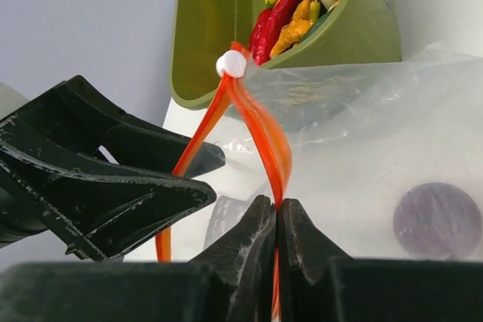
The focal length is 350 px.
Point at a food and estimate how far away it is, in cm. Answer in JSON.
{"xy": [438, 218], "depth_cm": 33.0}
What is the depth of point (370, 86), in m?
0.387
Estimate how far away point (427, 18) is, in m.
0.424
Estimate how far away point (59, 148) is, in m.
0.190
